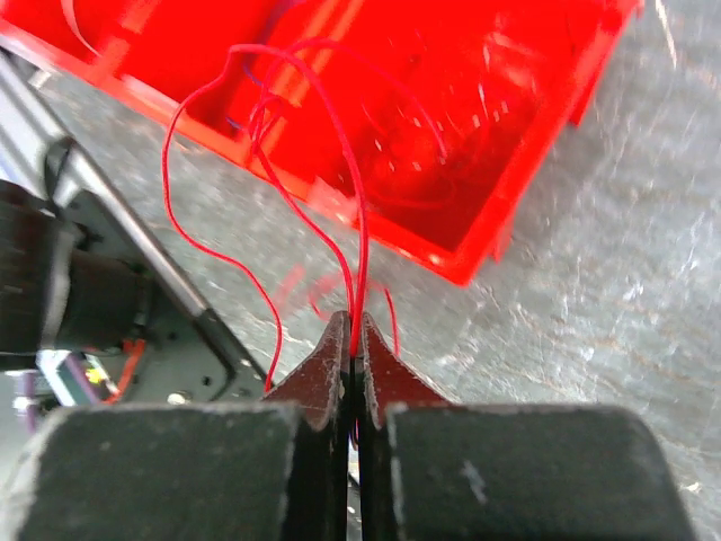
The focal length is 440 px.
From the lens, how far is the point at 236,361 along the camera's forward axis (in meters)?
0.281

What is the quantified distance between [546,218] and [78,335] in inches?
10.79

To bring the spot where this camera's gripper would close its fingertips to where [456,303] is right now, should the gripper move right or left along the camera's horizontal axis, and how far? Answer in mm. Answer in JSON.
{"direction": "right", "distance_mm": 58}

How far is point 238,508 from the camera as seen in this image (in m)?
0.030

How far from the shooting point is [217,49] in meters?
0.297

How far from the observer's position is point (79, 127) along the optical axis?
35.9 cm

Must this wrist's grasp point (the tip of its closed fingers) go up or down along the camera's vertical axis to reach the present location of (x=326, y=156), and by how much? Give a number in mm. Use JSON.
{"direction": "up", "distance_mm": 83}

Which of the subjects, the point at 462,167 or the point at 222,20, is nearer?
the point at 462,167

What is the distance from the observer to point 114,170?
1.117 ft

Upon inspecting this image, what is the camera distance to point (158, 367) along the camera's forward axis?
28.7 cm

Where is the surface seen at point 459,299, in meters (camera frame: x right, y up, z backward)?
(0.057, -0.016, -0.250)

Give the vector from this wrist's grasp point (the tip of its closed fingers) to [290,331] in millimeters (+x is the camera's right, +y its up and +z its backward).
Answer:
(-40, -20, -126)

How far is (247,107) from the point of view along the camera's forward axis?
311 mm

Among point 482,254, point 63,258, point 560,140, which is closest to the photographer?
point 482,254

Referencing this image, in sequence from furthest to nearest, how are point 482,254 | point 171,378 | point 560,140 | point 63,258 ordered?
point 171,378
point 560,140
point 63,258
point 482,254

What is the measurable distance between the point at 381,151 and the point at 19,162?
31.9 cm

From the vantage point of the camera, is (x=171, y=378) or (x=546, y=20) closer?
(x=546, y=20)

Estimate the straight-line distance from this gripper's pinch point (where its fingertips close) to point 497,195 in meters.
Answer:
0.080

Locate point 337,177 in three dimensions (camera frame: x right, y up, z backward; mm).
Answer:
(-13, 57, -268)

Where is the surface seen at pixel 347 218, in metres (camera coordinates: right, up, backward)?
(-0.005, 0.023, -0.191)

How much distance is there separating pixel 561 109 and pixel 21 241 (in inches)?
9.47

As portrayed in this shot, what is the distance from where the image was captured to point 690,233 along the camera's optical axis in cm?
22.3

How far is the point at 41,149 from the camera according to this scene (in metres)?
0.366

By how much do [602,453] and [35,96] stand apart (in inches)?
19.34

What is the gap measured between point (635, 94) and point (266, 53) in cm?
23.9

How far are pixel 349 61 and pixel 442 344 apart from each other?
159 millimetres
